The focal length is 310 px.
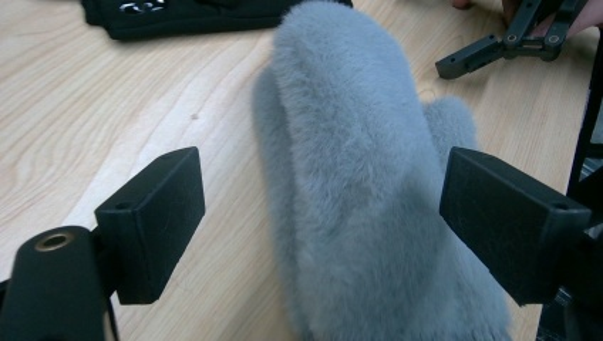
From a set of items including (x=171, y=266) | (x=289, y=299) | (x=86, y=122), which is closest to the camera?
(x=171, y=266)

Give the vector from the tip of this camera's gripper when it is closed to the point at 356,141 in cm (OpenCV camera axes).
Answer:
(1.0, -1.7, 0.3)

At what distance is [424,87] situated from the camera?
0.790ft

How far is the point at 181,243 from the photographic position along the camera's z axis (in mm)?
87

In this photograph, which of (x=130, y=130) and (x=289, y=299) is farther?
(x=130, y=130)

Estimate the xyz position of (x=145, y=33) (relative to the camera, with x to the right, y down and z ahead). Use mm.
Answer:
(-101, -89, 199)

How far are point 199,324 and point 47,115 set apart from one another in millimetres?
145

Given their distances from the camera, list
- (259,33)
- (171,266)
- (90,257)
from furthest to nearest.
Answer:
(259,33) → (171,266) → (90,257)

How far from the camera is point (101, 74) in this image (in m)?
0.19

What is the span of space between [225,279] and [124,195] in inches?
3.79

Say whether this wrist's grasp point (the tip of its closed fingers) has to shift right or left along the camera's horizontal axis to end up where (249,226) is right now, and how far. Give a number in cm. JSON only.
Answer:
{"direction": "left", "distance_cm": 3.8}

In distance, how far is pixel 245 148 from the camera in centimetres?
18.8

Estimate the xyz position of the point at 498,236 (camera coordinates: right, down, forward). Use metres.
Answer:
(0.050, 0.017, 0.078)

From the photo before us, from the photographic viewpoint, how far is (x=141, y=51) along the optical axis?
0.20 meters

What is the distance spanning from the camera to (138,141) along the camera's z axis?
177 millimetres

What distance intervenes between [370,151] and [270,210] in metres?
0.08

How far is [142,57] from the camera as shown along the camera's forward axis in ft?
0.66

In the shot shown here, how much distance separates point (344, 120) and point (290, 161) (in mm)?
66

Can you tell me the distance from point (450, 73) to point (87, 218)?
0.841ft

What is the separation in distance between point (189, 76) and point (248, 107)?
44 millimetres

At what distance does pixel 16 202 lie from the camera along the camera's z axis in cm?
15.2

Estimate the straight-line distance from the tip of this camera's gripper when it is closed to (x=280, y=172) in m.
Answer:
0.07

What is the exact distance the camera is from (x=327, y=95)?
12.3 cm

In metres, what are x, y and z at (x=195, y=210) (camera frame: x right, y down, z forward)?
(-0.033, 0.013, 0.097)

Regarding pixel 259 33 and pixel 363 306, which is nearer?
pixel 363 306

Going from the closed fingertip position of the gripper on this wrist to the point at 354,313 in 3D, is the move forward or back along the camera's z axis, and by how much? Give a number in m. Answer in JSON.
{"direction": "back", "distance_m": 0.018}

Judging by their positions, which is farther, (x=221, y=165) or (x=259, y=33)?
(x=259, y=33)
